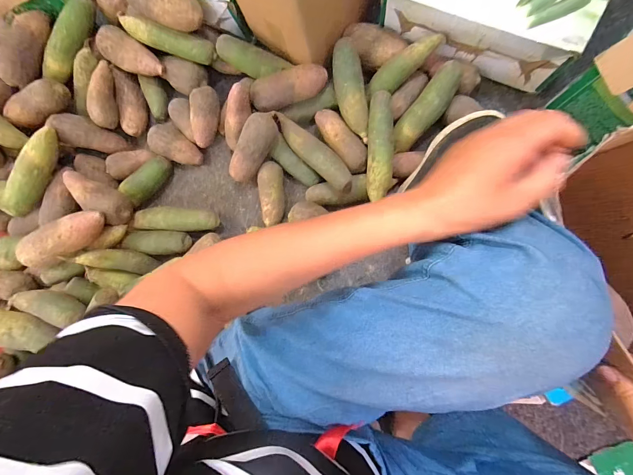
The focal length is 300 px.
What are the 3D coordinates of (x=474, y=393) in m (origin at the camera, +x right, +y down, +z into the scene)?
(0.112, 0.110, 0.213)

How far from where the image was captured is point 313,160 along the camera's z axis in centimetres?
61.3

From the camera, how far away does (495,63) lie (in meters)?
0.584

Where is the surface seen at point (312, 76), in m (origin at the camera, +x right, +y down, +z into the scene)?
(-0.009, -0.317, 0.596)

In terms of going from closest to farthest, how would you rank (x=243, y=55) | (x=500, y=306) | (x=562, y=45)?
(x=500, y=306) < (x=562, y=45) < (x=243, y=55)

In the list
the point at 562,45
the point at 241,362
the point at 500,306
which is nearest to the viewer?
the point at 500,306

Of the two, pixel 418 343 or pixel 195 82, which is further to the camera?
pixel 195 82

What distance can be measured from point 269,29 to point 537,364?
696 mm

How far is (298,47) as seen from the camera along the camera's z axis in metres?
0.599

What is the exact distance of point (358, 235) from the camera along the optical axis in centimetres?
24.6

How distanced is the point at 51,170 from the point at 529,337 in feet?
2.879

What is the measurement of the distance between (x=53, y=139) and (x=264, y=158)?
454mm

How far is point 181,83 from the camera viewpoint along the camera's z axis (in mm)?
689

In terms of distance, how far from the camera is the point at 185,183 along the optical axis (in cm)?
73.2

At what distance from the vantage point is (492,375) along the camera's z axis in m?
0.201

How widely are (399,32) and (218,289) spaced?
635mm

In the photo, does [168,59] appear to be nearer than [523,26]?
No

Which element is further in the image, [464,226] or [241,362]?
[241,362]

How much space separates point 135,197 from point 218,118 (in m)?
0.261

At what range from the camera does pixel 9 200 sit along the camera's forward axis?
2.051 feet

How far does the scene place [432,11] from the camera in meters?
0.545

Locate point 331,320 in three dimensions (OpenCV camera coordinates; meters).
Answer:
(0.014, 0.078, 0.284)

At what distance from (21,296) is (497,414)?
0.950m
